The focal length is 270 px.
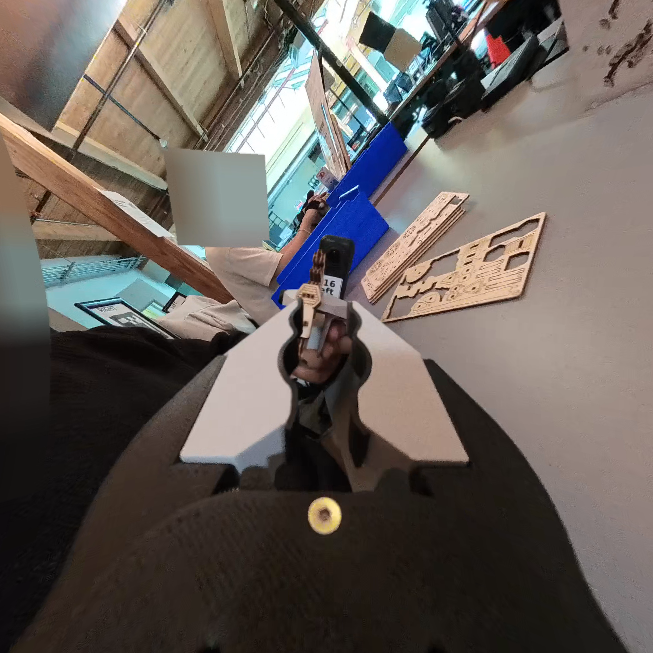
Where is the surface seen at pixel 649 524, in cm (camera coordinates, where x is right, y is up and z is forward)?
(11.3, -7.0, 9.6)

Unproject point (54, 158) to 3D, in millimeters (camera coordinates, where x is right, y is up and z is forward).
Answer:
(-1597, 984, 1607)

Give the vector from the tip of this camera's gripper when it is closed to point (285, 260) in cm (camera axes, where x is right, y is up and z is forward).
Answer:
(-16.1, 24.2, 91.3)

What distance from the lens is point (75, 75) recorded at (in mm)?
1699

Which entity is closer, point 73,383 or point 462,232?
point 73,383

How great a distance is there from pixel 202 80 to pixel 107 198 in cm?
431.8

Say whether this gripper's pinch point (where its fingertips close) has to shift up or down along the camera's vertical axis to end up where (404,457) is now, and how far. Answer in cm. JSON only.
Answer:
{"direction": "down", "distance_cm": 4.5}

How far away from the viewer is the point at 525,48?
1.585ft

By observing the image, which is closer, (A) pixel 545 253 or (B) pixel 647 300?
(B) pixel 647 300

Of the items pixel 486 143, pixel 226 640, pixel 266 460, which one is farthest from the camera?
pixel 486 143

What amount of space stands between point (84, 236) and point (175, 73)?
2.632m

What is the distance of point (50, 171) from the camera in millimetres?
1578

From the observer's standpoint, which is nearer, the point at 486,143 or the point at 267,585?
the point at 267,585

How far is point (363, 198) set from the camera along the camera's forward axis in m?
0.526

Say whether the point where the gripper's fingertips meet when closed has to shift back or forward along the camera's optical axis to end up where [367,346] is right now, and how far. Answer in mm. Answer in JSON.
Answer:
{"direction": "back", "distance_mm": 53}

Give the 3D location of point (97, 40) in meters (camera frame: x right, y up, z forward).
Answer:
(-1.413, 1.763, 1.688)

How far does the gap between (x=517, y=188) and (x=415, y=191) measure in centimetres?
32.2

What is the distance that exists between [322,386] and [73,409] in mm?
242

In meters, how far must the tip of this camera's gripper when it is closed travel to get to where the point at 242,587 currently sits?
0.124

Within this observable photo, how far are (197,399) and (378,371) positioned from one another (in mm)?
55

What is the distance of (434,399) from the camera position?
0.078 meters

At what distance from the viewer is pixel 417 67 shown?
81.54 inches

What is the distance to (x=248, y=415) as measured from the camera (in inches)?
2.87

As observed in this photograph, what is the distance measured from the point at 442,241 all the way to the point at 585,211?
152 millimetres

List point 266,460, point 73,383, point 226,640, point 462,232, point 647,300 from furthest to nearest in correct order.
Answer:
1. point 462,232
2. point 73,383
3. point 647,300
4. point 266,460
5. point 226,640

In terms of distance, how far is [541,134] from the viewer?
1.012 ft

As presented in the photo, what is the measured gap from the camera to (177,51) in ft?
11.903
